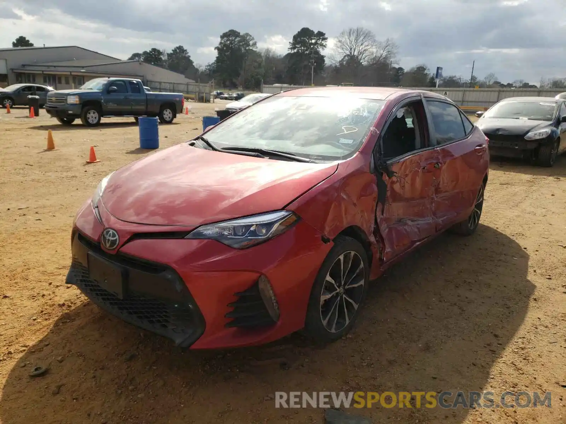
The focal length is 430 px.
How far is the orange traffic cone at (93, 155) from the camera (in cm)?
931.2
